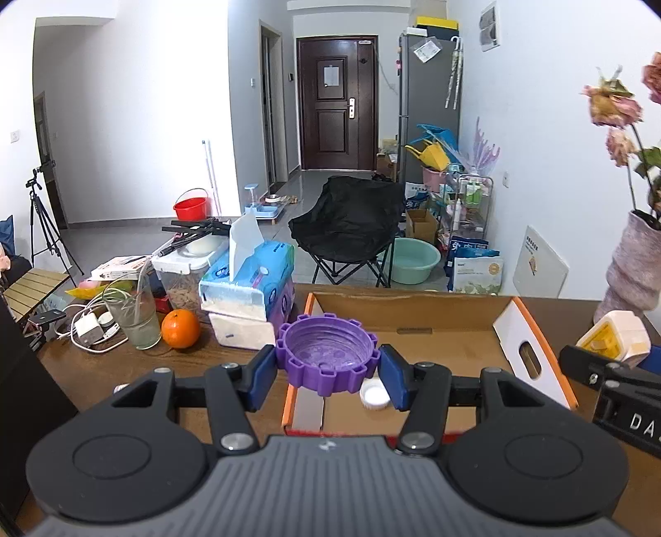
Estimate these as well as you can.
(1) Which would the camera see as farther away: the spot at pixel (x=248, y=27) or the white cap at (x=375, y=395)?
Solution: the spot at pixel (x=248, y=27)
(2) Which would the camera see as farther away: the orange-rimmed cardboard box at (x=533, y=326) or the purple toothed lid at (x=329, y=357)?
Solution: the orange-rimmed cardboard box
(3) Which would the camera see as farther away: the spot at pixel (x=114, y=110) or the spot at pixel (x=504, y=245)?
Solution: the spot at pixel (x=114, y=110)
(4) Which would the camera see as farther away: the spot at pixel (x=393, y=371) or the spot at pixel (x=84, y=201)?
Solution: the spot at pixel (x=84, y=201)
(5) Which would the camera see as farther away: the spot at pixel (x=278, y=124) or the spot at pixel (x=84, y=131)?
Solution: the spot at pixel (x=278, y=124)
